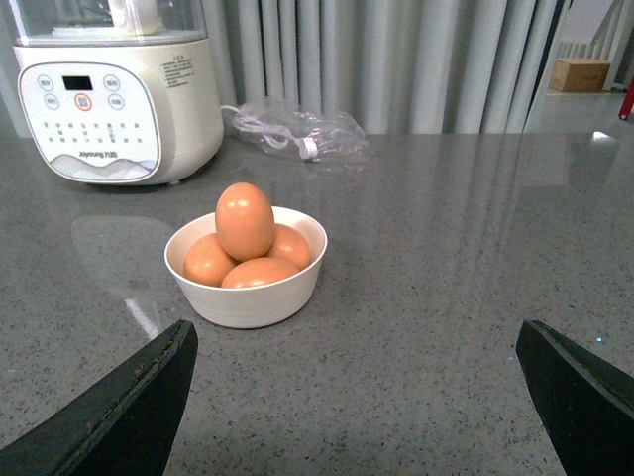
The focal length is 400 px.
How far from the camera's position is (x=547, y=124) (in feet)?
2.407

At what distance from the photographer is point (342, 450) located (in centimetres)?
20.3

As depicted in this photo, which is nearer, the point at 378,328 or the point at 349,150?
the point at 378,328

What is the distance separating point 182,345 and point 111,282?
0.910ft

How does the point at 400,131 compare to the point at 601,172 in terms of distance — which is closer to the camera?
the point at 601,172

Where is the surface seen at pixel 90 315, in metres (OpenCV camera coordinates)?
(-0.170, 0.055, 0.293)

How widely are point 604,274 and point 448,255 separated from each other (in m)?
0.128

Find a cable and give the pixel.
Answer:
(297, 134)

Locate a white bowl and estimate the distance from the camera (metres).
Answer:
[247, 302], 0.251 metres

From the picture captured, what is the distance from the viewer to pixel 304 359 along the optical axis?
0.836 feet

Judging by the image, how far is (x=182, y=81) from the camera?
447 mm

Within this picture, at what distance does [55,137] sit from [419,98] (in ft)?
1.843

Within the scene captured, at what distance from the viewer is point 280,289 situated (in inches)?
9.95

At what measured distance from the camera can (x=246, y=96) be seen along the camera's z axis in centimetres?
69.1

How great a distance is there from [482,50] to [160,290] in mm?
630

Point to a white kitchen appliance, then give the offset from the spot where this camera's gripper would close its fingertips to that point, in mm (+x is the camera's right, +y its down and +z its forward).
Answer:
(113,93), offset (-223, -179, 311)

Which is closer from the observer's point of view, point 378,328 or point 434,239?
point 378,328

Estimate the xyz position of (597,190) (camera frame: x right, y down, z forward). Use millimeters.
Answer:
(344, -64, 479)

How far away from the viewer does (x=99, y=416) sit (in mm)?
66

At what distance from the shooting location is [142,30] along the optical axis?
0.416 meters
